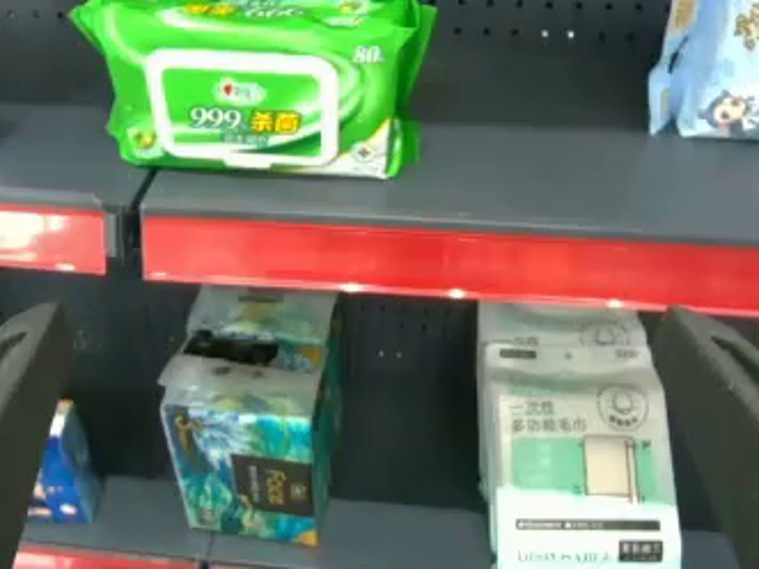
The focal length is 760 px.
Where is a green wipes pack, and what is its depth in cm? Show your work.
Pixel: (262, 74)
Endpoints: (111, 72), (411, 84)
Span in the image = sqrt((411 - 111)^2 + (84 - 72)^2) = 300 px
Actual span: about 18.0 cm
Depth = focal length * actual span / span in the image = 760 * 18.0 / 300 = 45.6 cm
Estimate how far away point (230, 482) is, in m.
0.703
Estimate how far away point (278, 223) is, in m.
0.443
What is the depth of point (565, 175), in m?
0.475
